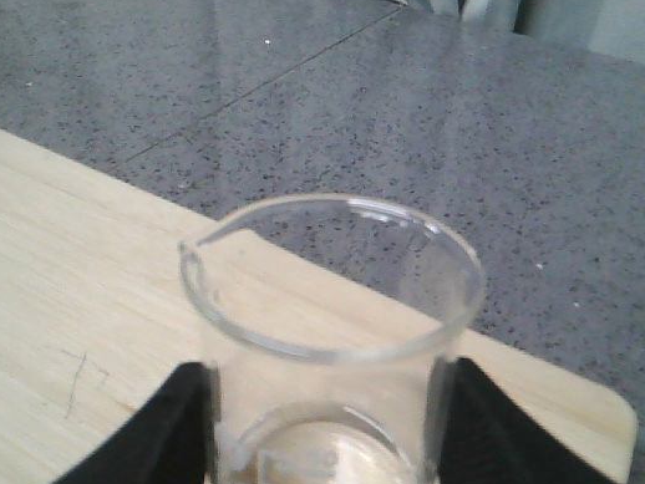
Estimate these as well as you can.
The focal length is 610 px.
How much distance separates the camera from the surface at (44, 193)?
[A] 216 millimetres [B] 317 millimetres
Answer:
[A]
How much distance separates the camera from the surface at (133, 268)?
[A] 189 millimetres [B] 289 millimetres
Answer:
[A]
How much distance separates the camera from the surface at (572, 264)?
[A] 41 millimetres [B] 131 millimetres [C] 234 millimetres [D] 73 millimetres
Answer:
[C]
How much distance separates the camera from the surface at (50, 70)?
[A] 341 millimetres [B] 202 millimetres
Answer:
[A]
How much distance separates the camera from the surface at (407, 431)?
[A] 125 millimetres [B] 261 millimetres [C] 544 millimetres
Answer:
[A]
